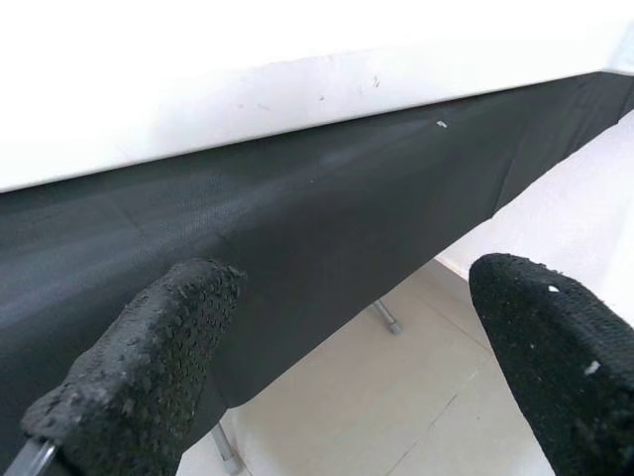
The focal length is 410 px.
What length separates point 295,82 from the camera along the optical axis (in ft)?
0.616

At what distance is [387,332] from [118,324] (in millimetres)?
889

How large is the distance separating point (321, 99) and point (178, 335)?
161 millimetres

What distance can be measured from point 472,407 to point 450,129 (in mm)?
744

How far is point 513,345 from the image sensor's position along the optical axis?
0.267ft

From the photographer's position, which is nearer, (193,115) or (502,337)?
(502,337)

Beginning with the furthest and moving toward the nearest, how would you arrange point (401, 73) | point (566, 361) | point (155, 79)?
point (401, 73) > point (155, 79) > point (566, 361)

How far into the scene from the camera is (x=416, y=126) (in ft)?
0.755

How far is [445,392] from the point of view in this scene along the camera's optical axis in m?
0.834

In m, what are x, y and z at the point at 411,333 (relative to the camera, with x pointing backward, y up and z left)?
(-0.913, -0.216, -0.212)

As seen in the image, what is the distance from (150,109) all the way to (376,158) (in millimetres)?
112

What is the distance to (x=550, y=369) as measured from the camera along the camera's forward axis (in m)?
0.069

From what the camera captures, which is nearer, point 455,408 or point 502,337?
point 502,337

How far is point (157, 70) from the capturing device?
15.2 centimetres

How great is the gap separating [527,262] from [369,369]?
817 mm

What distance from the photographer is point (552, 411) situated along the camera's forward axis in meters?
0.069

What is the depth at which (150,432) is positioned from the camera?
0.199 ft

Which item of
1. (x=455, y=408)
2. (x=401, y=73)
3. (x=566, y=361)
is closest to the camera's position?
(x=566, y=361)

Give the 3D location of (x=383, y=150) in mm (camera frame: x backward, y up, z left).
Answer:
(-215, 47, -35)

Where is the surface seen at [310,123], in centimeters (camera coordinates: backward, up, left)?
(-20.5, 5.9, 0.4)

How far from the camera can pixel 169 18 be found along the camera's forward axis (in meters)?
0.145

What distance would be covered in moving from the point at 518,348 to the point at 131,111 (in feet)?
0.507
